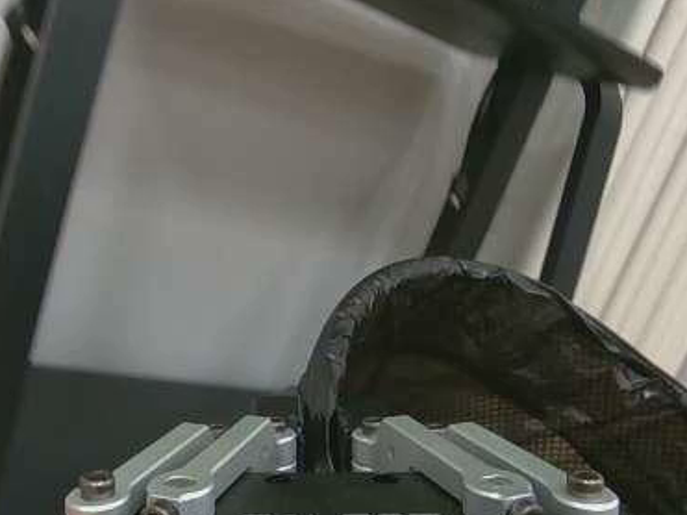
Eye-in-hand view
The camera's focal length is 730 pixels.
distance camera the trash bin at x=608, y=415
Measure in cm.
roughly 30 centimetres
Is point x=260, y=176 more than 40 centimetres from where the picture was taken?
yes
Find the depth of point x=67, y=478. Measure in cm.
roughly 61 centimetres
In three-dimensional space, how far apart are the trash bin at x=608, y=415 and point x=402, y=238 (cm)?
roughly 69 centimetres
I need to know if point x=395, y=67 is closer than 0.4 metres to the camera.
no
